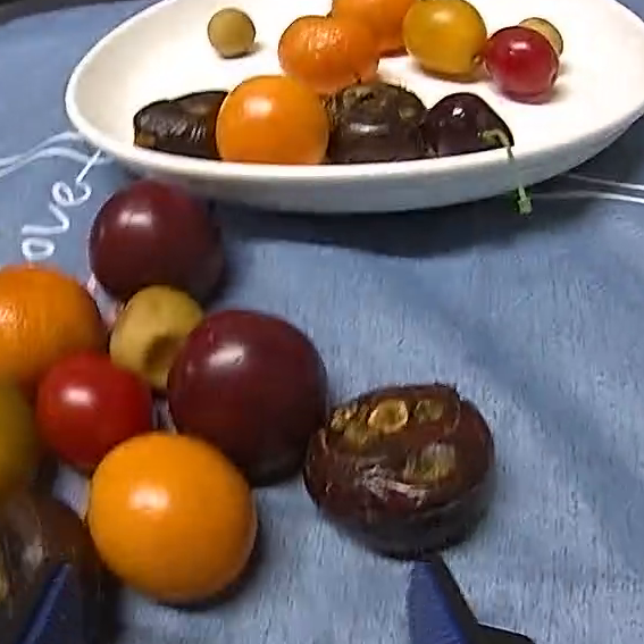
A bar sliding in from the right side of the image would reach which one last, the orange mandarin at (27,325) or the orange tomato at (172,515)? the orange mandarin
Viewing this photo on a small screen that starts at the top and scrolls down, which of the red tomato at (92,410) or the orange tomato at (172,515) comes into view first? the red tomato
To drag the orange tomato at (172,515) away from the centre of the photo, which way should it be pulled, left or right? left
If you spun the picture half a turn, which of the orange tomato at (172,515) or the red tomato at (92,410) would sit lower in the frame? the red tomato
